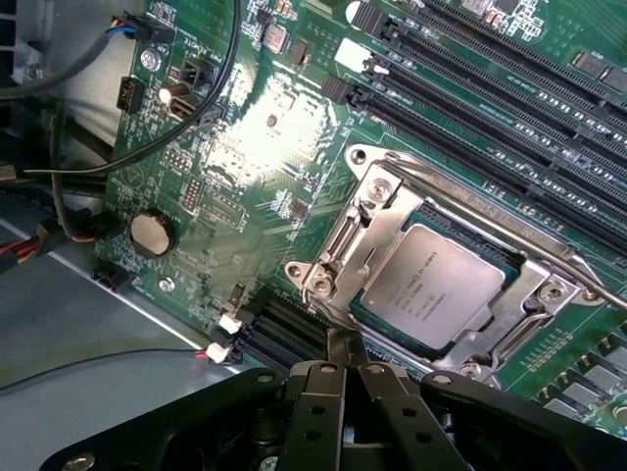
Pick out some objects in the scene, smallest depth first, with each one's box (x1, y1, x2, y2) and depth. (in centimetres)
black cable: [0, 33, 111, 100], 10.8 cm
black RAM slot: [413, 0, 627, 113], 11.2 cm
green motherboard: [97, 0, 627, 399], 11.4 cm
black RAM slot: [398, 31, 627, 166], 11.6 cm
black RAM slot: [377, 64, 627, 221], 12.3 cm
black cable connector: [114, 12, 175, 44], 13.1 cm
metal CPU socket bracket: [285, 144, 604, 381], 13.5 cm
black cable: [0, 348, 199, 395], 15.2 cm
black cable connector: [35, 218, 69, 257], 15.6 cm
black cable: [50, 101, 79, 240], 15.6 cm
white cable connector: [218, 313, 243, 335], 16.6 cm
white cable connector: [206, 342, 231, 364], 17.5 cm
black cable connector: [83, 211, 123, 238], 17.6 cm
black cable: [0, 180, 106, 199], 19.1 cm
black cable: [66, 117, 114, 162], 19.1 cm

